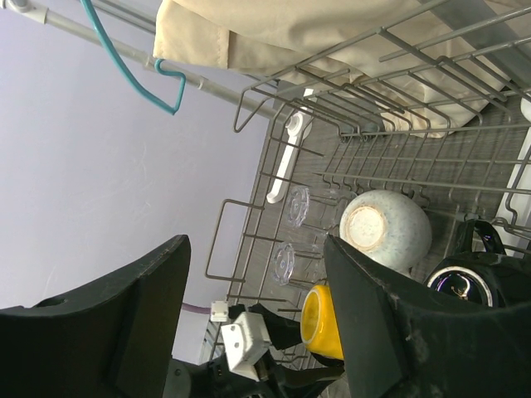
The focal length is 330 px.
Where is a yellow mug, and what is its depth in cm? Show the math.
Position in the image: (319, 333)
Edge pixels: (311, 289), (324, 354)
Apparent size = √((324 − 311)² + (354 − 289)²) = 66 px
True size ≈ 7.8 cm
Distance from the camera = focal length × true size ÷ apparent size = 330 × 7.8 ÷ 66 = 39.0 cm
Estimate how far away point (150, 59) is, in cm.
56.4
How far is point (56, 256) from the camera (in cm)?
77.9
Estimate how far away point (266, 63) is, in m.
0.317
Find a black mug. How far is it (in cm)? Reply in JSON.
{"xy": [491, 278], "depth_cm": 21.3}
